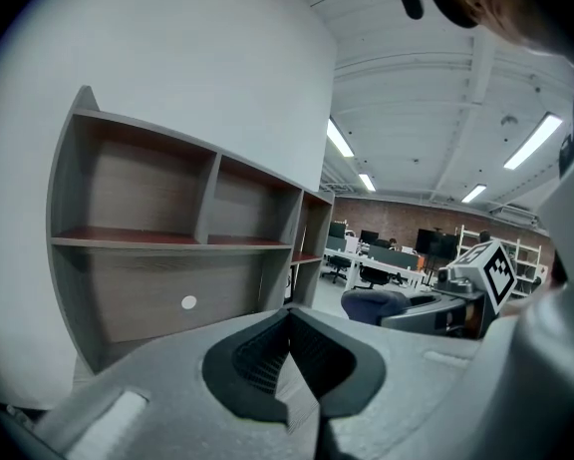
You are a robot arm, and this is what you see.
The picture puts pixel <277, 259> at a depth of 0.58 meters.
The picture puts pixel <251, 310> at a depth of 0.62 meters.
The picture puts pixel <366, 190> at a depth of 4.82 meters.
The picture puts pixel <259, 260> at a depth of 0.62 meters.
